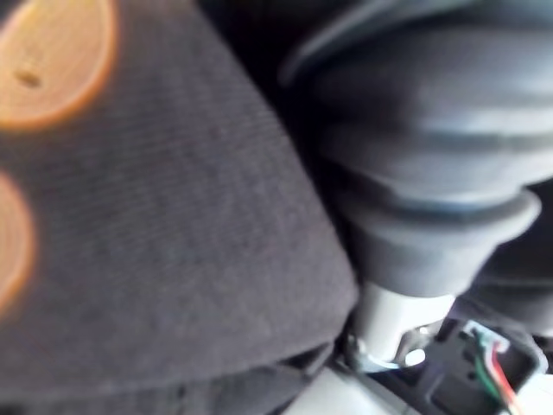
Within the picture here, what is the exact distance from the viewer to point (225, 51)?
6.3 cm

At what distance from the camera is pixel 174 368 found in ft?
0.207

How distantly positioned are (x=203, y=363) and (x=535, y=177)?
95 millimetres

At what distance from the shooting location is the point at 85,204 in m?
0.056

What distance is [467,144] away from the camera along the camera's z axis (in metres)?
0.062

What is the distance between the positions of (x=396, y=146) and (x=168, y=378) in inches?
3.00

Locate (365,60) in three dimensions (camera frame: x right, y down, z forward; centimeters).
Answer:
(1.9, -3.7, 6.1)

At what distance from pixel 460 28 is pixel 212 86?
5.1 centimetres

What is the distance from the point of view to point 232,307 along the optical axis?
0.071 meters

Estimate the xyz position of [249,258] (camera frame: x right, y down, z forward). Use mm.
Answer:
(-8, 9, 71)

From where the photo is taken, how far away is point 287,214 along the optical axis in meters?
0.075

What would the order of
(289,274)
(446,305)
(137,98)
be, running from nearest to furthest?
1. (137,98)
2. (289,274)
3. (446,305)

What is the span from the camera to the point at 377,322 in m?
0.108

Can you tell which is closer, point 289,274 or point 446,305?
point 289,274

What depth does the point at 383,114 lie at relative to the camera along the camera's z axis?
2.51 inches

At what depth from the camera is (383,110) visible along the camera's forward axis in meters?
0.063

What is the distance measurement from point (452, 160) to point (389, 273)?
0.137 feet

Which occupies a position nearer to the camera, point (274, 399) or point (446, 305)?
point (274, 399)

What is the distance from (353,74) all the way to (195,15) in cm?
3.7

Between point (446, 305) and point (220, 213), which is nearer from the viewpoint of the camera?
point (220, 213)

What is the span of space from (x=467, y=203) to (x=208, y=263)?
0.232ft

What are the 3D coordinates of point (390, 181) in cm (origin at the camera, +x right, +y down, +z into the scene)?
(3.0, -1.2, 7.3)

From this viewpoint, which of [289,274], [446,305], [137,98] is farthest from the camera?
[446,305]
